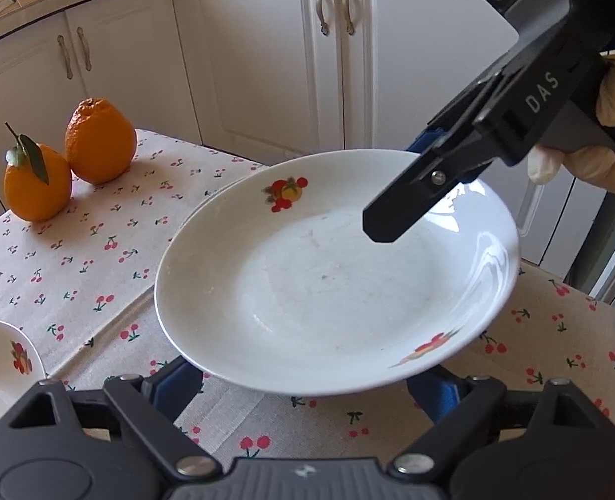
Pixel (x=351, y=189) lies at roughly 229 mm from the camera.
The distance from the camera to pixel (x=289, y=235) is 216 mm.
The camera is separated from pixel (x=32, y=269) by 263 mm.
In camera coordinates, the cherry-print tablecloth seen at (x=75, y=263) has a depth of 264 mm.
From where the picture was taken, pixel (x=208, y=30) is about 980 mm away.
From where the picture was taken, pixel (x=478, y=22) is about 561 mm away.
The straight-line distance between the cherry-print tablecloth seen at (x=75, y=263) and pixel (x=48, y=287) is 32 mm.
The photo places pixel (x=125, y=251) at a depth of 271 mm.
